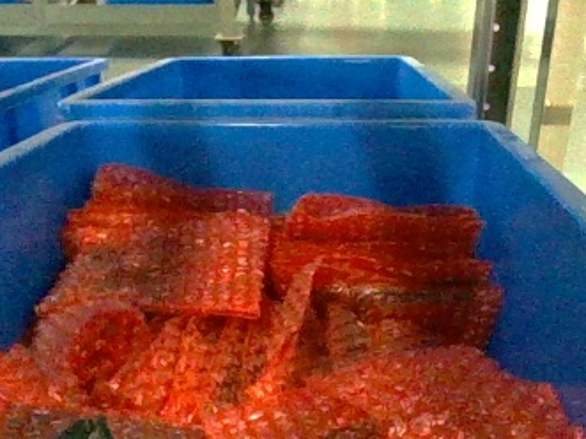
<question>Next: pixel (521, 153) or pixel (130, 308), which is closer to the camera?
A: pixel (521, 153)
B: pixel (130, 308)</question>
<answer>B</answer>
<question>I need the depth offset of pixel (91, 206) relative to pixel (234, 317), please.
A: 0.05 meters
B: 0.12 meters</question>
<answer>B</answer>
<question>Do you think pixel (351, 360) or pixel (138, 234) is closer to the camera?
A: pixel (138, 234)
B: pixel (351, 360)</question>
<answer>B</answer>
